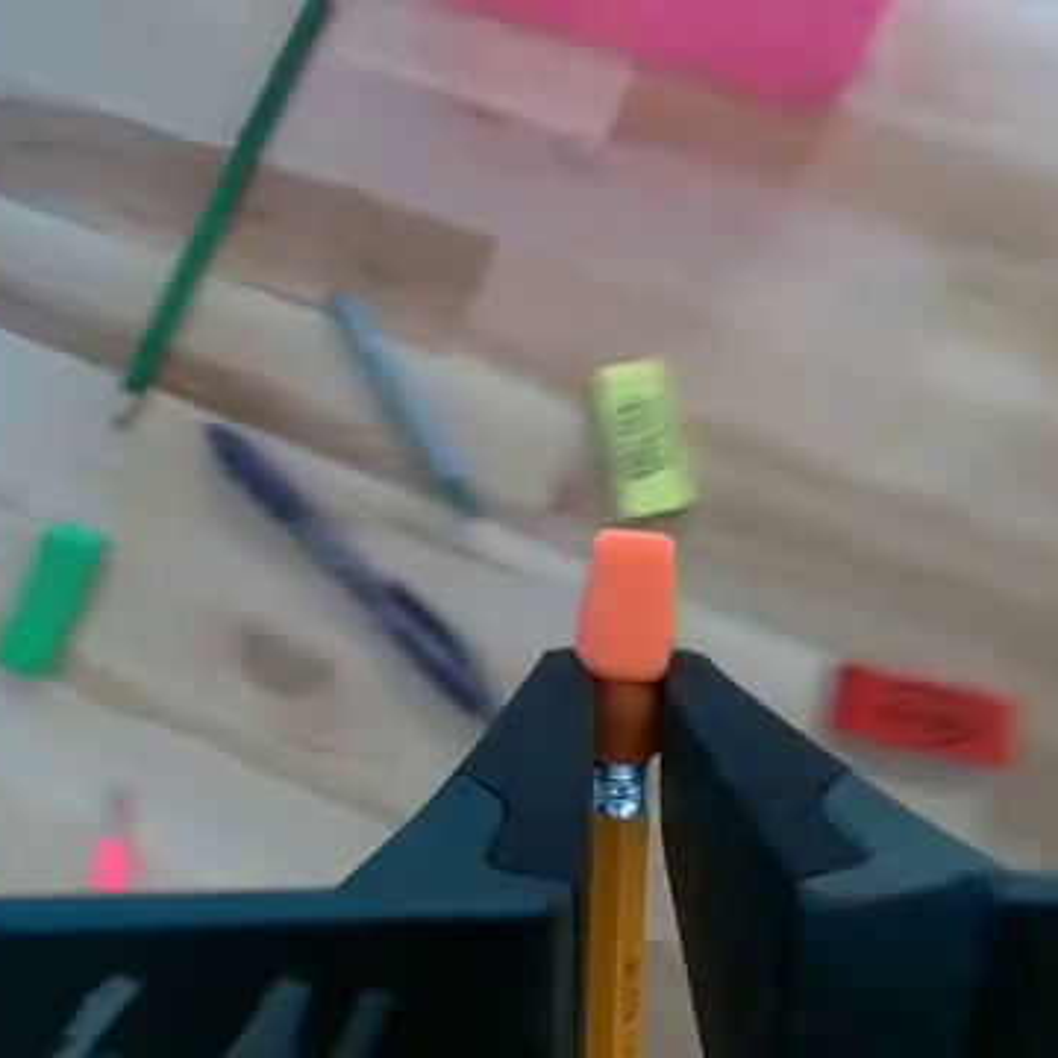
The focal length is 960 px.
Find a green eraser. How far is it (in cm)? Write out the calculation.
Pixel: (48, 598)
Endpoints: (15, 673), (84, 531)
Size in the image = sqrt((84 - 15)**2 + (673 - 531)**2) = 158 px
Physical size ~ 5.0 cm
Depth = focal length * physical size / size in the image = 960 * 5.0 / 158 = 30.4 cm
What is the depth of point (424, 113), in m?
0.33
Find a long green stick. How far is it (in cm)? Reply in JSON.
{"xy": [216, 201], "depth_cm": 33.5}
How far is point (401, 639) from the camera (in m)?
0.29
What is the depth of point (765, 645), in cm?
27.6
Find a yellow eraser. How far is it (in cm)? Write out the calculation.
Pixel: (639, 439)
Endpoints: (606, 446), (678, 431)
Size in the image = sqrt((678 - 606)**2 + (446 - 431)**2) = 74 px
Physical size ~ 2.2 cm
Depth = focal length * physical size / size in the image = 960 * 2.2 / 74 = 28.5 cm
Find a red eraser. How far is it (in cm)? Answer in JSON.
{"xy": [927, 715], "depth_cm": 26.3}
